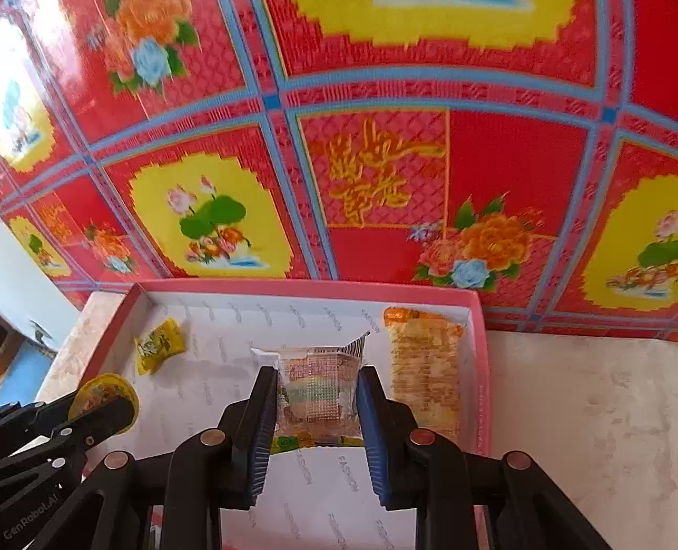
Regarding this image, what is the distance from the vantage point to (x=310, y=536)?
13.5 cm

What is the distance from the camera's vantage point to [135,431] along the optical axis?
0.189 meters

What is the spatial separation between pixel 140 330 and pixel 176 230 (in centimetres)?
11.5

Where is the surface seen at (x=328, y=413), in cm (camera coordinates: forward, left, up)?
(11.3, 0.3, -5.1)

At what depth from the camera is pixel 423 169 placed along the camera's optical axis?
14.1 cm

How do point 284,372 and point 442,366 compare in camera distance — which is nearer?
point 284,372

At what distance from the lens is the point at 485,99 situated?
0.350 feet

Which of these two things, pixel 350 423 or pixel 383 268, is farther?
pixel 383 268

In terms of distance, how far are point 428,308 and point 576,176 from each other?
0.124 m

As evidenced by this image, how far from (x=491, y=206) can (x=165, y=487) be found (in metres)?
0.169

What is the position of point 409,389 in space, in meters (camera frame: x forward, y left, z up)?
(0.166, -0.039, -0.062)

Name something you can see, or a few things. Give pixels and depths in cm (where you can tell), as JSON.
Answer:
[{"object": "clear-wrapped cake packet", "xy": [316, 387]}, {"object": "small yellow candy pack", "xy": [159, 345], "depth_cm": 22.0}, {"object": "orange cracker pack", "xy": [424, 366], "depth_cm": 17.3}, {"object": "pink-rimmed white box", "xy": [483, 360], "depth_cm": 16.3}]

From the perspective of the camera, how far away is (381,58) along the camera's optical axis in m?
0.106

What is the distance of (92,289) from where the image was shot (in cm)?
31.6

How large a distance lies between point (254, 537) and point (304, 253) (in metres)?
0.178

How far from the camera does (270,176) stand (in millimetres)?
161

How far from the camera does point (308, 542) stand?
0.436 feet
